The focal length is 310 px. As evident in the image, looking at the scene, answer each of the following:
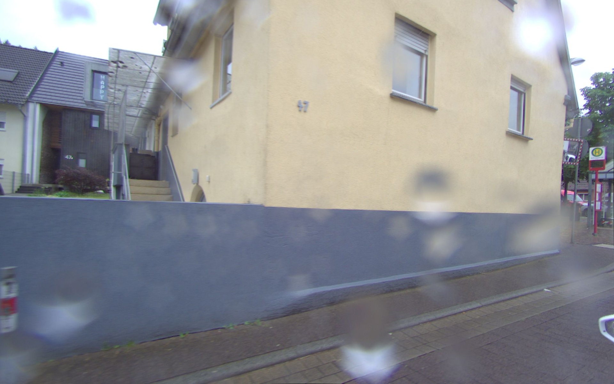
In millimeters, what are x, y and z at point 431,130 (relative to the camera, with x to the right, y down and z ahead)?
(2030, -1013, 5224)

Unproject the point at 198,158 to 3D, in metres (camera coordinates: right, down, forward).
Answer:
(-2.10, -0.65, 5.98)

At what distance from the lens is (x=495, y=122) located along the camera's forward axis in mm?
6352

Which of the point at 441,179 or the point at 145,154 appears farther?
the point at 145,154

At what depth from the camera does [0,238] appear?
2.49m

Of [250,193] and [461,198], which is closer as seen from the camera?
[250,193]

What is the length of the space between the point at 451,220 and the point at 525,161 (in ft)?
10.5

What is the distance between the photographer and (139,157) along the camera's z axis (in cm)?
1017

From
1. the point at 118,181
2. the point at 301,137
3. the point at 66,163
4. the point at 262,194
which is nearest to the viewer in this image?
the point at 262,194

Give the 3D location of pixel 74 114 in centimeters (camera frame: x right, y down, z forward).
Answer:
(-1674, -547, 2248)

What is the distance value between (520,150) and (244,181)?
647 centimetres

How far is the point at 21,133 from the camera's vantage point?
20.9 m

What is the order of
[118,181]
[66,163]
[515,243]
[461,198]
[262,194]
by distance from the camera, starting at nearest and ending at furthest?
1. [262,194]
2. [461,198]
3. [515,243]
4. [118,181]
5. [66,163]

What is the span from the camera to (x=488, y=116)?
621 cm

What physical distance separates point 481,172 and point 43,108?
90.6 feet

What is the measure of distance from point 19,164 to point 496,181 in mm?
27161

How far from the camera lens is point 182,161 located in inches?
291

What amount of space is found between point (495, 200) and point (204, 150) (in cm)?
589

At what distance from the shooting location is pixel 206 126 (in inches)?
219

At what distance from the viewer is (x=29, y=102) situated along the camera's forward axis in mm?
20925

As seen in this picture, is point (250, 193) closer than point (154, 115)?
Yes

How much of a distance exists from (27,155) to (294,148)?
25318 mm

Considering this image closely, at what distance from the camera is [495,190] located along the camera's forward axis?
21.5ft
